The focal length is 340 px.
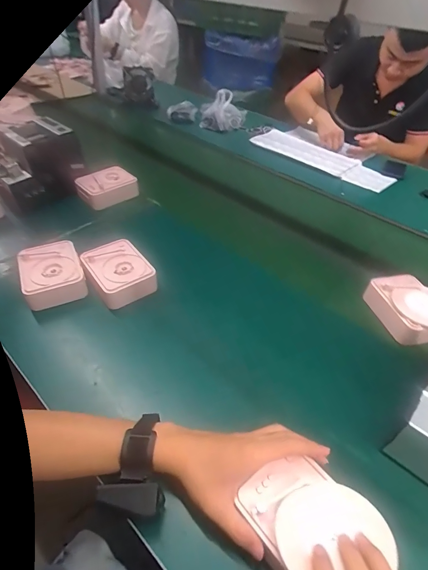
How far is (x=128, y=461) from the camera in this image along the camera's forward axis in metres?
0.37

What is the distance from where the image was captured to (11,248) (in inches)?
26.08

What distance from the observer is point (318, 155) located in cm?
101.9

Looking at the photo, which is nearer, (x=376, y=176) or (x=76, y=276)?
(x=76, y=276)

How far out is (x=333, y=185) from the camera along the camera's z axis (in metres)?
0.97

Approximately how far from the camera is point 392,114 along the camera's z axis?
3.864ft

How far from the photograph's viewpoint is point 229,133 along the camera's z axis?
117.4 centimetres

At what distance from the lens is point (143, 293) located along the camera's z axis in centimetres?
57.9

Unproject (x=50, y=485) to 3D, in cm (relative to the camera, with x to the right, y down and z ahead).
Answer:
(-24.9, 30.5, 51.1)

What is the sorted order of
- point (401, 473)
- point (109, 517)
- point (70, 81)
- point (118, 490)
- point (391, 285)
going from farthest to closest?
point (70, 81) → point (391, 285) → point (109, 517) → point (401, 473) → point (118, 490)

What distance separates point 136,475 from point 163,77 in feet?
6.42

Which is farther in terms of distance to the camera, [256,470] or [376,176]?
[376,176]

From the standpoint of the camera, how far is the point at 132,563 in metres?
0.47

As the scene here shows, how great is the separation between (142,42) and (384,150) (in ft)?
3.87

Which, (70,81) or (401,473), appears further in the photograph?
(70,81)

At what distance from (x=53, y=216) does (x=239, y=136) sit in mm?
727

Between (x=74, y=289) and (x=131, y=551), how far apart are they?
40.3cm

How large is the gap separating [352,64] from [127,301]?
4.130 feet

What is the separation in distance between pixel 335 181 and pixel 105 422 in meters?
0.88

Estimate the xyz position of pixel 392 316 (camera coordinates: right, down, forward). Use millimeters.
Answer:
(299, 52, 563)

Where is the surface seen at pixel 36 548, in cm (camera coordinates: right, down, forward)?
(-25.6, 38.1, 48.5)

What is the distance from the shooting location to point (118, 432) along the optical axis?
0.38 m

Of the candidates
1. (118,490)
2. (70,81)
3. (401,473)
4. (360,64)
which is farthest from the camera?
(70,81)
